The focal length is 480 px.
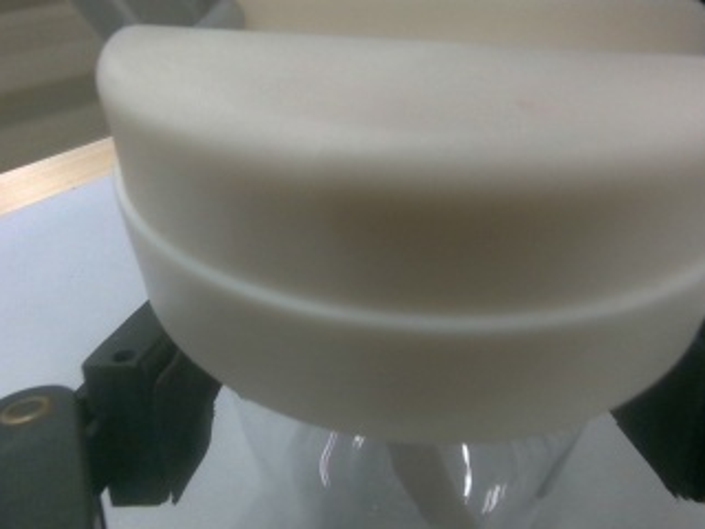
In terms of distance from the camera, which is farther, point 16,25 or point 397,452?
point 16,25

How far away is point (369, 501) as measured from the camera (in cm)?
12.5

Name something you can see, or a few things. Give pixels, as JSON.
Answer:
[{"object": "cream lid", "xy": [443, 221]}, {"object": "clear jar", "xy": [388, 488]}]

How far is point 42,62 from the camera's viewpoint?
1.187 metres

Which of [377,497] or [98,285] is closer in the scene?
[377,497]

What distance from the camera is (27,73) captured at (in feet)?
3.847

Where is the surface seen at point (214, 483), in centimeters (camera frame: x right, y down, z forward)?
(-3.7, 5.9, 12.9)

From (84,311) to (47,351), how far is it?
20 millimetres

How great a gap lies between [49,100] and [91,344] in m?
1.348

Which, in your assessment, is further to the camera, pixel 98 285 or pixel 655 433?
pixel 98 285

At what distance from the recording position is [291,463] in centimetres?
13.3

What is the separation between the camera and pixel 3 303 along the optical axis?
18.6cm

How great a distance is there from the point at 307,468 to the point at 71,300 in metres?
0.119

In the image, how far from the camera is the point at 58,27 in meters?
1.183

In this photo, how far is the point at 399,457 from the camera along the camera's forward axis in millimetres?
133

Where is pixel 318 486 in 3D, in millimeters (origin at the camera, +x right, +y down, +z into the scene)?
(-9, 60, 128)

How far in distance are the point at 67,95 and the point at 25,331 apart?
1344 millimetres

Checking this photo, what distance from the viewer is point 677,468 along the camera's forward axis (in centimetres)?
7.5
